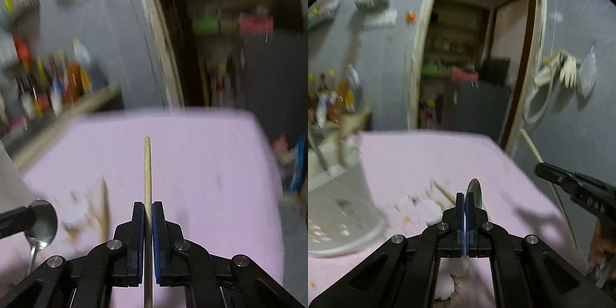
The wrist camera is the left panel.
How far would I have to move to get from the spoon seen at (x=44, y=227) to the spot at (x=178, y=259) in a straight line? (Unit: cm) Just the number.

12.7

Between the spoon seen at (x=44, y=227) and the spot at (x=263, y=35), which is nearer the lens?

spoon seen at (x=44, y=227)

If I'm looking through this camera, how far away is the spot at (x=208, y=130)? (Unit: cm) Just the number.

33.7

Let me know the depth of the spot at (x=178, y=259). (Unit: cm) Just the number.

7.6

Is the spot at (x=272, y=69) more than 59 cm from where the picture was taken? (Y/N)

Y.

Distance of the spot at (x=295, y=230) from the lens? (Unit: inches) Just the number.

30.4

